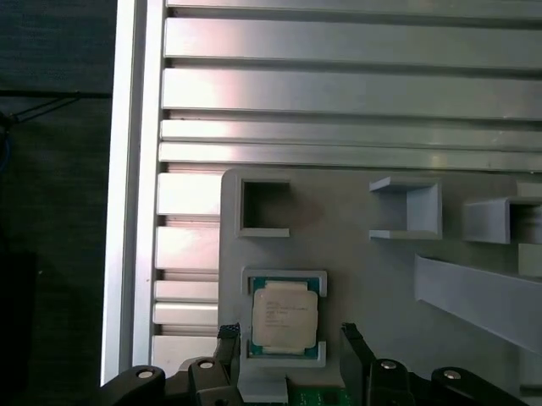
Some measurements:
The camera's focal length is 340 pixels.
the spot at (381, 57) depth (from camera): 25.5 centimetres
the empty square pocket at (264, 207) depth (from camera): 24.4 centimetres
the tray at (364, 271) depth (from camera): 24.2 centimetres
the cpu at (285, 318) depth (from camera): 22.4 centimetres
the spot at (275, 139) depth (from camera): 25.2 centimetres
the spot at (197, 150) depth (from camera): 25.2 centimetres
